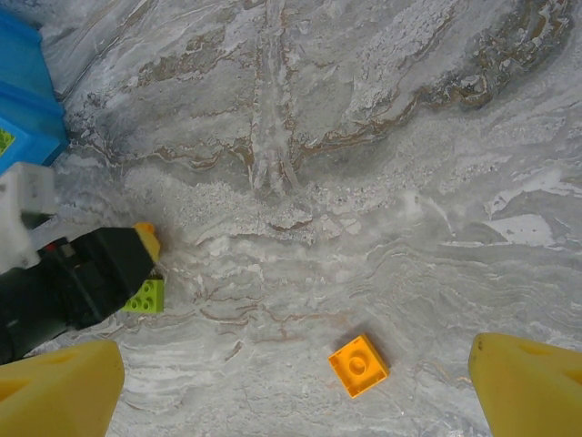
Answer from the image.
If the end effector travels 0.4 meters straight along where it's pointed, does it stop short of the green brick near (148, 300)?

Nope

Pick whichever of the bright blue plastic bin near (33, 134) and the orange square near (358, 366) is closer to the fingertips.

The orange square

From the wrist camera, does the green brick near (148, 300) show up left or right of the gripper?

Left

